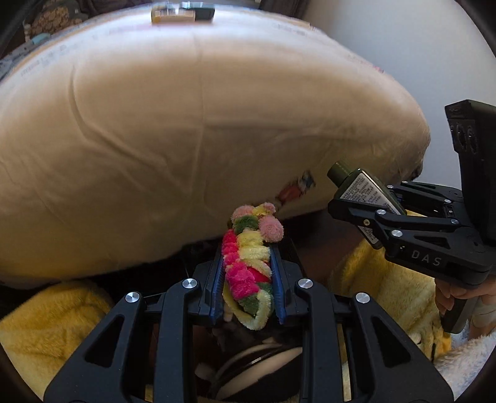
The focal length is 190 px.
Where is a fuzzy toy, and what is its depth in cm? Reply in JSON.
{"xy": [247, 293], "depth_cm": 8.4}
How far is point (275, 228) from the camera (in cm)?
11.2
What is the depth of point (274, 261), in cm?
9.6
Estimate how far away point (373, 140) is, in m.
0.204
